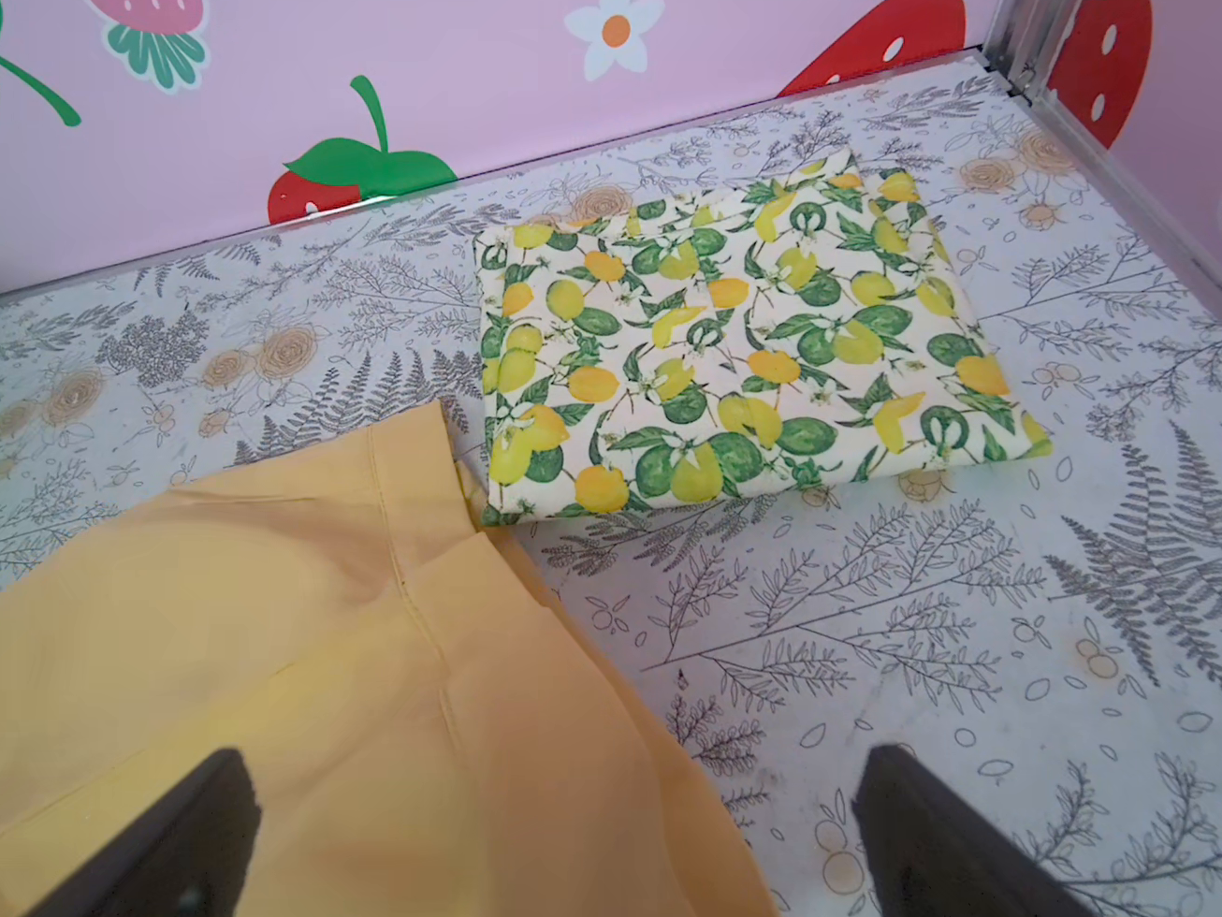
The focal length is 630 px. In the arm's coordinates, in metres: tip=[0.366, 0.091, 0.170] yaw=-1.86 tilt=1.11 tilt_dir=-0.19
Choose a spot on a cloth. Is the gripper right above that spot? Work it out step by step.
Cloth: at (739, 342)
Going straight down, the gripper lands at: (644, 875)
Error right in the image: about 0.064 m
Error up in the image: about 0.203 m
Image right, in the arm's axes = (cos(yaw), sin(yaw)) = (cos(-1.86), sin(-1.86)) = (-0.285, -0.958)
Image up, in the arm's axes = (-sin(yaw), cos(yaw)) = (0.958, -0.285)
Move = error right * image right + error up * image up = 0.064 * (-0.285, -0.958) + 0.203 * (0.958, -0.285) = (0.176, -0.119) m
New position = tip + move = (0.366, 0.091) + (0.176, -0.119) = (0.542, -0.028) m
Distance to move = sqrt(0.176^2 + (-0.119)^2) = 0.212 m
Lined up (within 0.02 m)? 0.212 >= 0.02, so no
